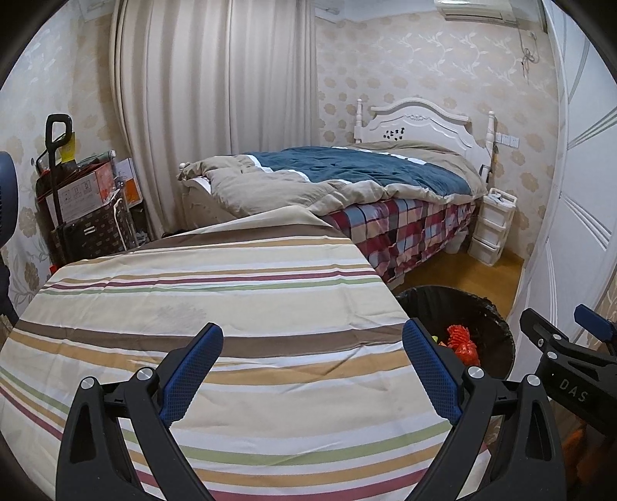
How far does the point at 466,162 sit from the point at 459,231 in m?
0.58

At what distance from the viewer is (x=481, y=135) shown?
1.45 metres

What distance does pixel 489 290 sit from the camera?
1.28m

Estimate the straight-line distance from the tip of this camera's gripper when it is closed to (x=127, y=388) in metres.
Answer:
0.10

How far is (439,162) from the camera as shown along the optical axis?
1.48m

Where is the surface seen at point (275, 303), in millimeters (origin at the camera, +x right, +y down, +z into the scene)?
(-46, 60, 313)

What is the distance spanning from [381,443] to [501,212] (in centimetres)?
188.9

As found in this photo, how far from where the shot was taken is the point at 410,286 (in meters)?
1.35

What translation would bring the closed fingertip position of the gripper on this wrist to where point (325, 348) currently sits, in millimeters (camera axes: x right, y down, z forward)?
(18, 65, 119)

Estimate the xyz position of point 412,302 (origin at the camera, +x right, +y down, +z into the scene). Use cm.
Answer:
(20.5, 8.8, 43.9)

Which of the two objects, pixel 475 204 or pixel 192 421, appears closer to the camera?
pixel 192 421

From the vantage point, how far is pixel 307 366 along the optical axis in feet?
0.75

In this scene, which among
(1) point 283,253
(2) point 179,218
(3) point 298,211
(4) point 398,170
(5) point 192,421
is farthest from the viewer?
(2) point 179,218

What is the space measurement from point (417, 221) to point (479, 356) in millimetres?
686

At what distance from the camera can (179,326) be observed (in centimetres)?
26.8

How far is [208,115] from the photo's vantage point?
162.7 centimetres

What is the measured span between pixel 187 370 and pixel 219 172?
3.246 feet

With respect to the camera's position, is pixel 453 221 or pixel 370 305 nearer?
pixel 370 305

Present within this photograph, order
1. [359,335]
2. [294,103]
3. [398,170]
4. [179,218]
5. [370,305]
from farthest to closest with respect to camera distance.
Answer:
[294,103] → [179,218] → [398,170] → [370,305] → [359,335]

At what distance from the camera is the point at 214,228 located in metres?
0.47

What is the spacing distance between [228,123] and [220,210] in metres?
1.45

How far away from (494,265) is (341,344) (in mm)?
1971

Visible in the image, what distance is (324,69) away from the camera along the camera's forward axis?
6.897 feet

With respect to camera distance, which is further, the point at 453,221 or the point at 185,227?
the point at 185,227

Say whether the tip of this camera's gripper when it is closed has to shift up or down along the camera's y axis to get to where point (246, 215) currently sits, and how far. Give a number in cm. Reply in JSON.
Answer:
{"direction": "up", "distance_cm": 15.3}

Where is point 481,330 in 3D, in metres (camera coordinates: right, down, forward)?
(0.365, 0.152, 0.391)

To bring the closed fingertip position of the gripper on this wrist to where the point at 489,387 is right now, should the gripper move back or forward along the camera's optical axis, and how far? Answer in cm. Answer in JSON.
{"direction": "back", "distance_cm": 7.7}
